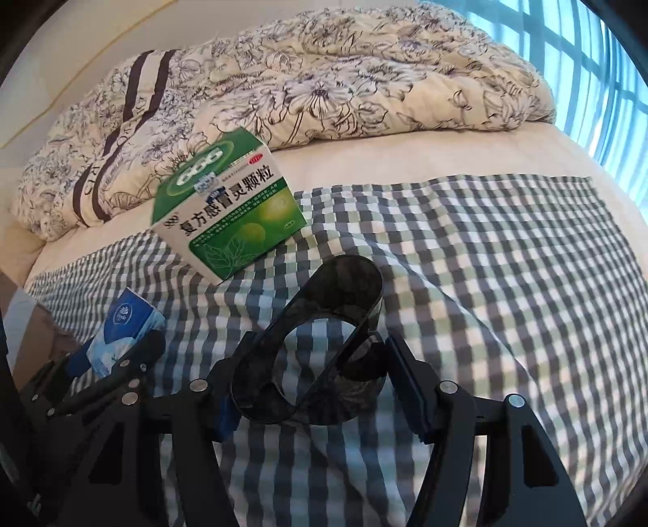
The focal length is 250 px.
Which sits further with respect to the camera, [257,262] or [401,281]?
[257,262]

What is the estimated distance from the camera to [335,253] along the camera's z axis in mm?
177

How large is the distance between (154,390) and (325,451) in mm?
132

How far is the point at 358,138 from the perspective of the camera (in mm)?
295

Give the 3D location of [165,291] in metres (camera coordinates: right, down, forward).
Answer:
(-0.143, 0.017, 0.193)

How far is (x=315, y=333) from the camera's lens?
5.92 inches

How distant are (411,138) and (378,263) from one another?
0.715 ft

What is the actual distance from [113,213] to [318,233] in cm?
43.2

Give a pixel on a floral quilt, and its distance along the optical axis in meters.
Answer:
(364, 81), 0.268 meters

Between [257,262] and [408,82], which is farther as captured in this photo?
[408,82]

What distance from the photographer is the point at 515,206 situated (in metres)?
0.178

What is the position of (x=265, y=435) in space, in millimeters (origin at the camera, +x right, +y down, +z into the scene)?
(-33, 93, 119)

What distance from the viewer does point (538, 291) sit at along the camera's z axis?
13.3cm

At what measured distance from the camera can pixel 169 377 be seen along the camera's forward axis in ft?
0.477

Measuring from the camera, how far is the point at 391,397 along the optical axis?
0.117 m

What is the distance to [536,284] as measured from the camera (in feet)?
0.448

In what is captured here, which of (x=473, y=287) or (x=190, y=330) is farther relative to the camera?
(x=190, y=330)

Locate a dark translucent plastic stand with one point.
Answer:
[324, 324]

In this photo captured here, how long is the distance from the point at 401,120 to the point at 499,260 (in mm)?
222
